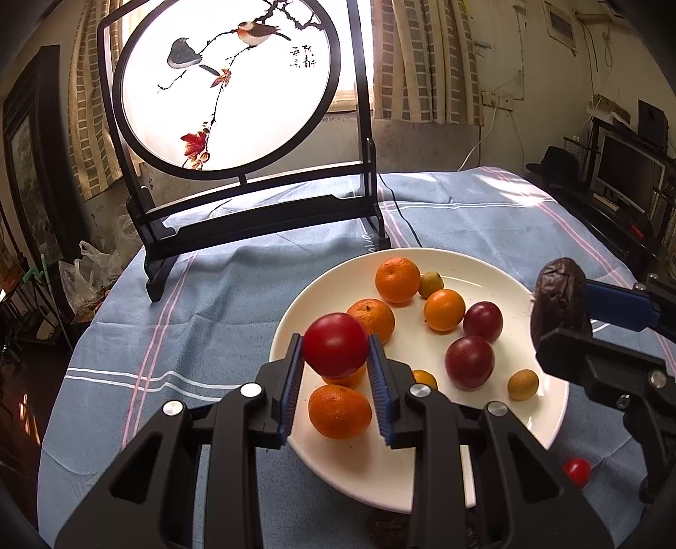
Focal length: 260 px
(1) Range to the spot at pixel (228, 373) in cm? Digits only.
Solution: 21.8
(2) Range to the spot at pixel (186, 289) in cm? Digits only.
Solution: 31.3
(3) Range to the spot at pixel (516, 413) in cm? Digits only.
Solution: 14.8
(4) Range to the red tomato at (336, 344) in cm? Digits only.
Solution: 10.3
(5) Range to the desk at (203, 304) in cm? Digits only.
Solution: 27.5
